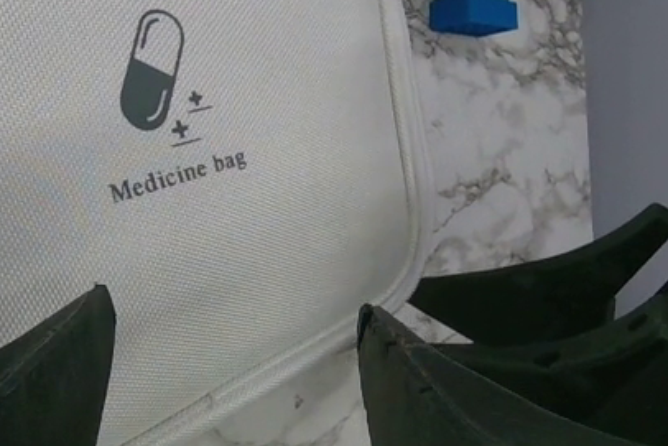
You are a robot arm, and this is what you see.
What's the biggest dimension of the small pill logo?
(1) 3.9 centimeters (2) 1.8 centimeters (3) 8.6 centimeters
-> 1
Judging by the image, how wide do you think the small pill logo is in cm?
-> 1.6 centimeters
